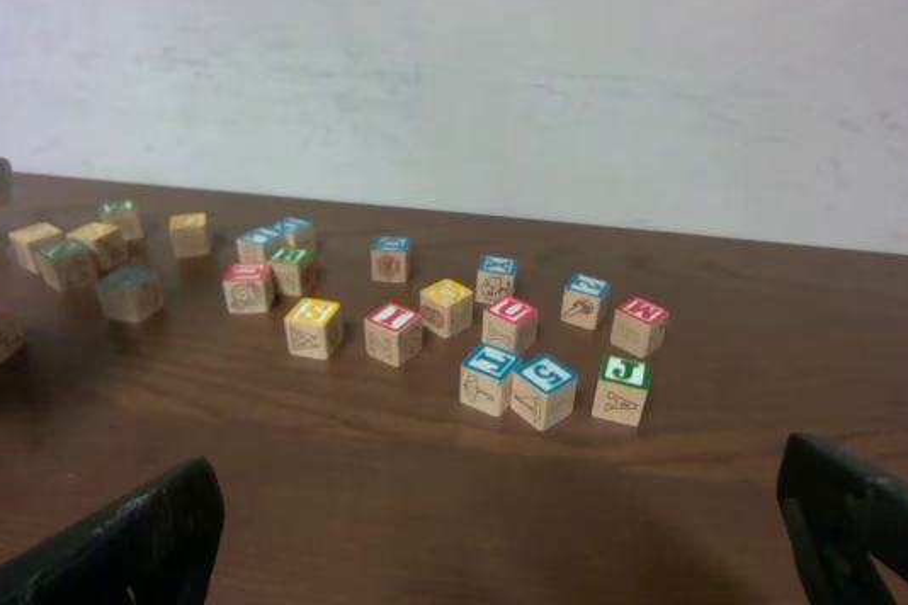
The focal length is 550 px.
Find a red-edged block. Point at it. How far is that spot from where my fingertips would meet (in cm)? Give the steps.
Where the fingertips would meet: at (483, 499), depth: about 9.5 cm
Red-edged block: at (510, 318), depth: about 39.1 cm
Forward = object depth - fingertip depth = 39.1 - 9.5 = 29.6 cm
Right of the fingertips: about 1.9 cm
Down from the fingertips: about -1.9 cm
Distance = sqrt(forward^2 + right^2 + down^2) = sqrt(29.6^2 + 1.9^2 + (-1.9)^2) = 29.7 cm
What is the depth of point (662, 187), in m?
0.59
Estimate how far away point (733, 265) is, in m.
0.55
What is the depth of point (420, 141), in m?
0.59
